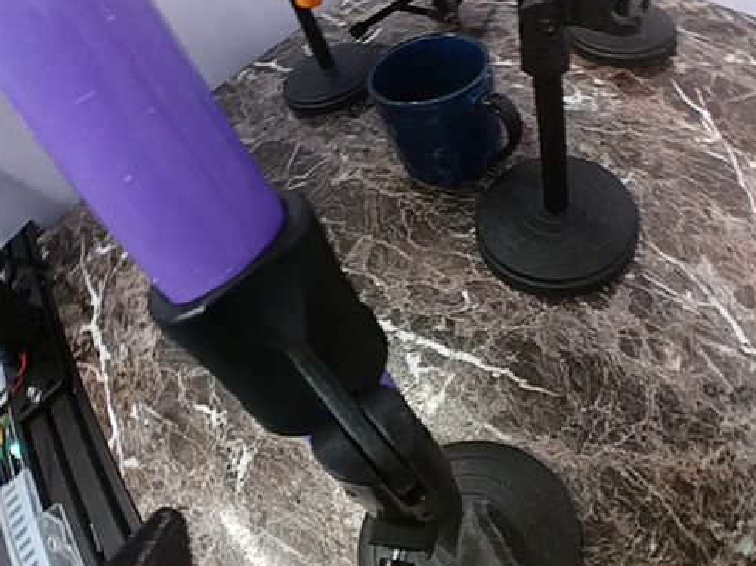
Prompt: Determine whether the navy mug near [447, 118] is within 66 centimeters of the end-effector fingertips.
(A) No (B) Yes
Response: B

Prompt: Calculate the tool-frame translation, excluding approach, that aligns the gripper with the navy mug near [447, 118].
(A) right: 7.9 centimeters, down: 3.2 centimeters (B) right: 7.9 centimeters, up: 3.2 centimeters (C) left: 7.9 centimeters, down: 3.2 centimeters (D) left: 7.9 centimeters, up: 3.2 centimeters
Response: B

